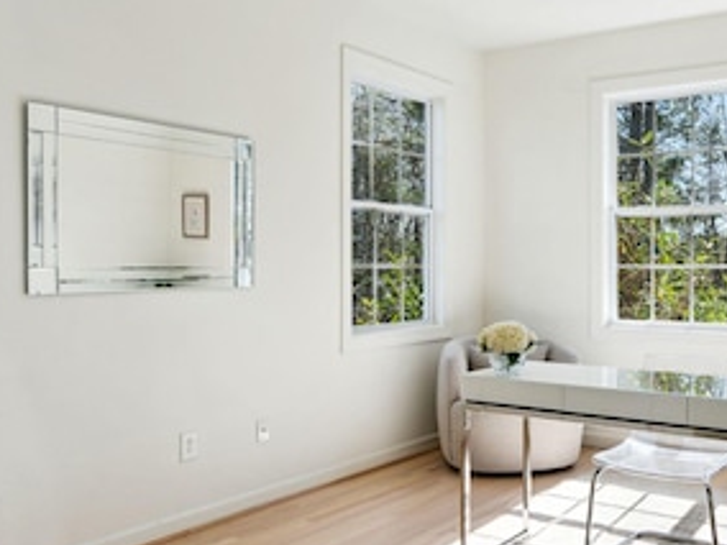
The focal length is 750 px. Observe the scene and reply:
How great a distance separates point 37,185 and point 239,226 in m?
0.94

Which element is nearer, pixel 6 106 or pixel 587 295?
pixel 6 106

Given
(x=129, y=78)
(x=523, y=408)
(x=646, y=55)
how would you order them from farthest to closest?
(x=646, y=55), (x=129, y=78), (x=523, y=408)

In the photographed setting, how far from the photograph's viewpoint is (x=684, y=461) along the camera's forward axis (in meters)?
2.63

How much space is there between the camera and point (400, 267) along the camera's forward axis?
4.94 meters

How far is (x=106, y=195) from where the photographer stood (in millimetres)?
3421

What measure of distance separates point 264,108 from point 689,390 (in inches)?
102

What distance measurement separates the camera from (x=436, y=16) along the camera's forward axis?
4752 mm

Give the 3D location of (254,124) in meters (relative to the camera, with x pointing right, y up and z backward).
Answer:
(-0.49, 0.73, -3.98)

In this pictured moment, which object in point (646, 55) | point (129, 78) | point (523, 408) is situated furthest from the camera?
point (646, 55)

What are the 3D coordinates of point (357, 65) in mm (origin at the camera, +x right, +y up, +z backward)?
(3, 1184, -4486)

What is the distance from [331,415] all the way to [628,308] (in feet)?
6.66

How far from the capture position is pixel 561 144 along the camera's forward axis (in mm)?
4972

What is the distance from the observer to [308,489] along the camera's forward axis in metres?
4.19

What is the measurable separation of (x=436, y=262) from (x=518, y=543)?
7.56ft

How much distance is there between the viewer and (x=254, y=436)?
3.97 metres

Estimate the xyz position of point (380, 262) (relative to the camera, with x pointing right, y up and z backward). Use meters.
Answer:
(0.14, 0.06, -4.78)

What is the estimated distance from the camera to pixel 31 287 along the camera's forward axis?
319cm

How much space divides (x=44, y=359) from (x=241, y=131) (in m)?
1.38

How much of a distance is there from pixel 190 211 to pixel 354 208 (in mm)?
1139

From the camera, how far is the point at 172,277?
3643 mm

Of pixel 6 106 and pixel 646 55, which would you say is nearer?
pixel 6 106

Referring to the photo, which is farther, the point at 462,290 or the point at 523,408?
the point at 462,290
